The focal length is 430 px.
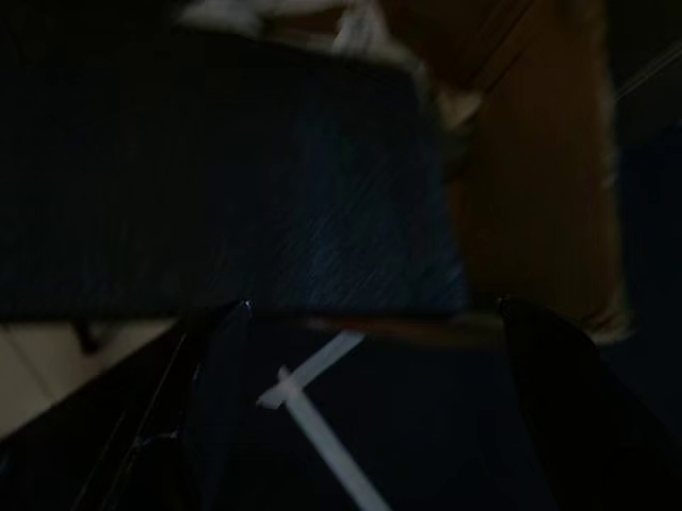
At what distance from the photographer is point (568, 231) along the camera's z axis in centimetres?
29.9

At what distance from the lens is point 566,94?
31.6 centimetres

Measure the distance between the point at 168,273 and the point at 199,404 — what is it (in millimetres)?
151

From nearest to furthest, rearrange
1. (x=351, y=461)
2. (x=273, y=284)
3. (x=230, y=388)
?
(x=230, y=388), (x=273, y=284), (x=351, y=461)

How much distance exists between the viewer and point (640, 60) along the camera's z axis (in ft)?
1.324

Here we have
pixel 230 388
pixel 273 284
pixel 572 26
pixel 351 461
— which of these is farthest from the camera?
pixel 351 461

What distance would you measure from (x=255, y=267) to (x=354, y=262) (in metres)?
0.054

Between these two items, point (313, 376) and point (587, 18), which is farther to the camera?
point (313, 376)

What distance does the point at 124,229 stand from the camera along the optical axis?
0.210 meters

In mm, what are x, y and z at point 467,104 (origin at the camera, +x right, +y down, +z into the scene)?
(129, -149, 437)

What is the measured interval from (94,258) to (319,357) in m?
0.599

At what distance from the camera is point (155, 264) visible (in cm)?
20.9

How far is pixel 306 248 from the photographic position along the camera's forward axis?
9.12 inches

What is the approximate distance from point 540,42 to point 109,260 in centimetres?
35.6

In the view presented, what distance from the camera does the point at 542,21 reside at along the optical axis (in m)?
0.346

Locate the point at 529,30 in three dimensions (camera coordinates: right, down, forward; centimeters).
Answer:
(16.0, -18.7, 36.1)

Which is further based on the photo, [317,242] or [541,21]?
[541,21]

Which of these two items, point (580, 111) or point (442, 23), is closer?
point (580, 111)

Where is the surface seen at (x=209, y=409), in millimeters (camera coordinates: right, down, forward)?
(-24, 29, 77)

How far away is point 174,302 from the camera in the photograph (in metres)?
0.208

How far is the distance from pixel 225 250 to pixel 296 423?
1.916 feet

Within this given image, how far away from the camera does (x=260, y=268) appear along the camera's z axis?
0.729ft

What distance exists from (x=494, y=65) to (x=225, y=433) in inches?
16.57
